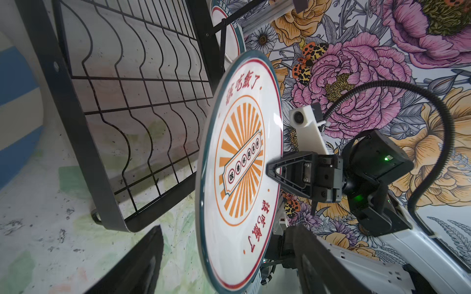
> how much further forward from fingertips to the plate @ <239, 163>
75 mm along the approach axis.
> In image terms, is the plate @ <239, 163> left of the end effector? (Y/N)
N
